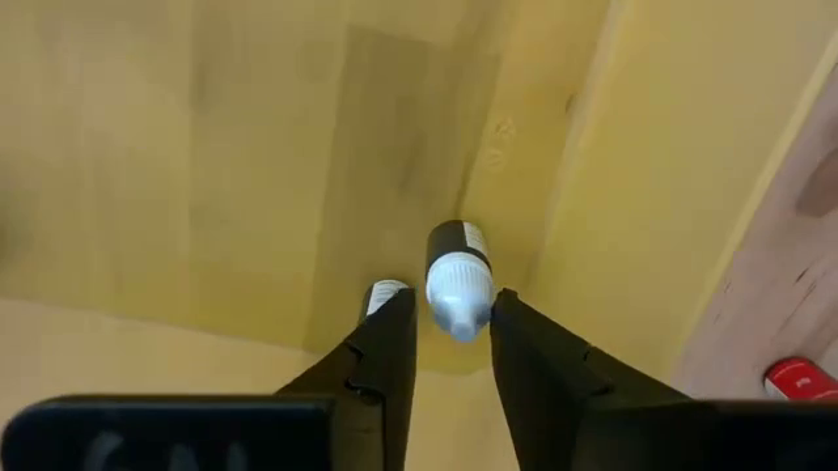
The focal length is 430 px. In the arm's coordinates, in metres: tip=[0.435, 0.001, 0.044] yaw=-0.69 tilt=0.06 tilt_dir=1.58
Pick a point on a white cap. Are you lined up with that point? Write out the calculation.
White cap: at (457, 291)
Spot straight below the gripper: (461, 313)
Gap right in the picture ≈ -0.001 m
Gap up in the picture ≈ 0.008 m
Picture right, in the arm's axes = (cos(yaw), sin(yaw)) = (cos(-0.69), sin(-0.69)) = (0.771, -0.637)
Picture up, in the arm's axes = (-sin(yaw), cos(yaw)) = (0.637, 0.771)
Move = gap right × picture right + gap up × picture up = -0.001 × (0.771, -0.637) + 0.008 × (0.637, 0.771) = (0.004, 0.007) m
New position = tip + move = (0.435, 0.001) + (0.004, 0.007) = (0.439, 0.008) m
Distance to move = √(0.004² + 0.007²) = 0.008 m
Lined up (within 0.02 m)? 0.008 < 0.02, so yes
